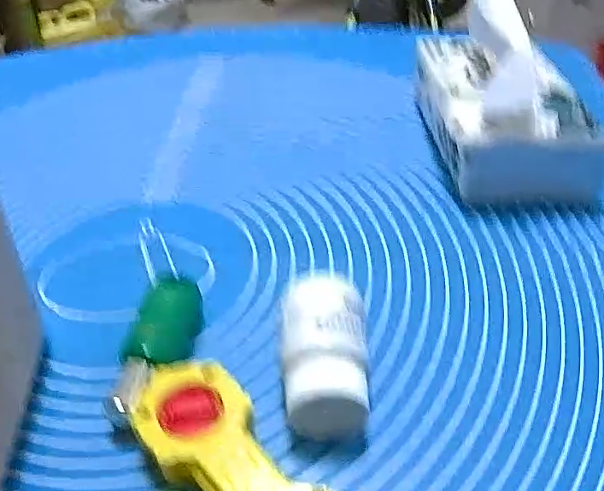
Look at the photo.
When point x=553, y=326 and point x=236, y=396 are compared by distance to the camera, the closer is point x=236, y=396.
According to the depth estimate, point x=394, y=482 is 24.2 cm from the camera.
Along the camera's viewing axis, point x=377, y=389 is 27.7 cm out.
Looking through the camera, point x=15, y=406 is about 25.3 cm away.
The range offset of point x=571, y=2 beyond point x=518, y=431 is 107.6 cm.
